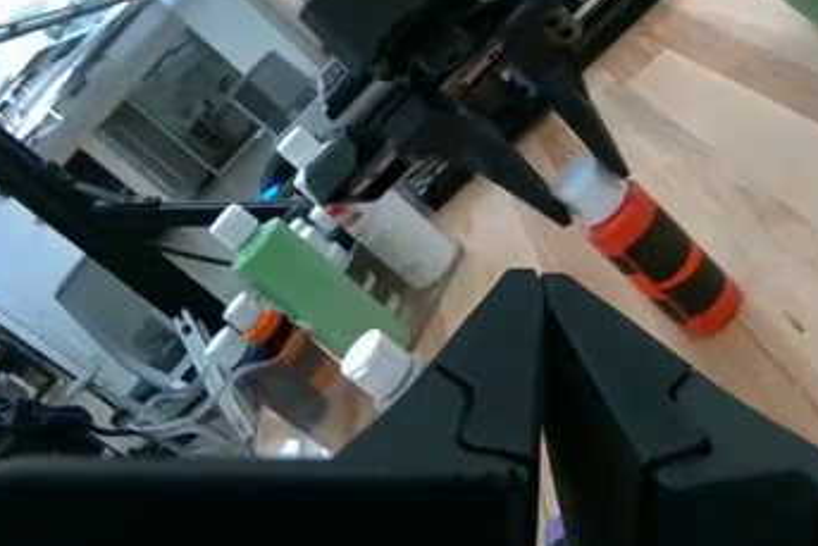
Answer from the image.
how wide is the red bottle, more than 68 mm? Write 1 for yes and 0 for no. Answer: 0
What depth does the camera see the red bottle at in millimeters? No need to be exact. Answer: 337 mm
